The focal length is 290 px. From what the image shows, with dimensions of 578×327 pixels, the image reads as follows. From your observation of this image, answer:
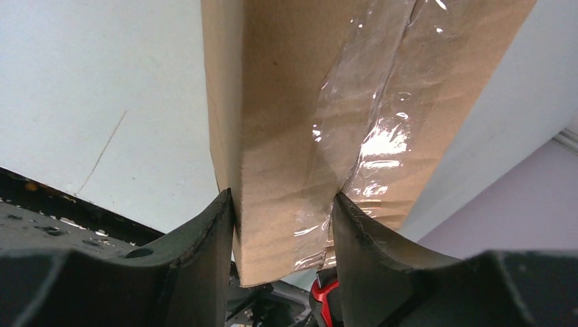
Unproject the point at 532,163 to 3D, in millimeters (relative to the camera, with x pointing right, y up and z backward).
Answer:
(619, 3, -743)

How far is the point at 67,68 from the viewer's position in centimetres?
15.4

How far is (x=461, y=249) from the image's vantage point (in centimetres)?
71.1

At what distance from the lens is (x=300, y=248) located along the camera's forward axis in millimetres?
153

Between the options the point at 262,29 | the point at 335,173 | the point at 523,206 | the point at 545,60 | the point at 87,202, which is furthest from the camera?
the point at 523,206

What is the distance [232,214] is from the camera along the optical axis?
4.91 inches

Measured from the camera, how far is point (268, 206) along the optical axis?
0.123 metres

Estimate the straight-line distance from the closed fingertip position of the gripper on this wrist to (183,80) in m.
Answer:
0.105

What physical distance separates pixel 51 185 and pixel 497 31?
0.257 meters

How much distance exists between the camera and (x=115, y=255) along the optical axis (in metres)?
0.257

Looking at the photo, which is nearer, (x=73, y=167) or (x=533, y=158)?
(x=73, y=167)

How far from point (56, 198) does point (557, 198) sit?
0.931m

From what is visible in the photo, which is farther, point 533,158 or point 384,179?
point 533,158

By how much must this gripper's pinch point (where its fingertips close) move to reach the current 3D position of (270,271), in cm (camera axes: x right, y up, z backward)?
(-0.9, -4.1, -1.0)

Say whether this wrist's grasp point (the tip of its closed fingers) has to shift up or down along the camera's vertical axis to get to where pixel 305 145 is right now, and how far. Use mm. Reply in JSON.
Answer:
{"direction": "up", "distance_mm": 25}

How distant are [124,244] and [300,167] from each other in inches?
8.52

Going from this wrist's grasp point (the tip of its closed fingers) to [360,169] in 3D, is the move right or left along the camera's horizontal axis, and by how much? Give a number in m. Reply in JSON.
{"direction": "right", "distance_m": 0.032}

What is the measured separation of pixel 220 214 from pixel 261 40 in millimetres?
64

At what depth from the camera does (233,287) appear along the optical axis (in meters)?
0.403

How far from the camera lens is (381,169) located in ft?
0.436

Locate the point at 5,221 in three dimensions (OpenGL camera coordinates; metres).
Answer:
(-0.188, -0.038, -0.191)

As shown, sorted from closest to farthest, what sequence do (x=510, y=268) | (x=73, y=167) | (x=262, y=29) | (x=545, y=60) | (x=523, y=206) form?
(x=510, y=268), (x=262, y=29), (x=73, y=167), (x=545, y=60), (x=523, y=206)

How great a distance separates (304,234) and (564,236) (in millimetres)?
794

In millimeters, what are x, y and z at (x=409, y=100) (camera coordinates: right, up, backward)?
(45, 24, -112)

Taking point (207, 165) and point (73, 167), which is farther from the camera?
point (207, 165)

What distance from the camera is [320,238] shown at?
15.4 centimetres

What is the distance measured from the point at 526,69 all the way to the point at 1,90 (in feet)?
1.811
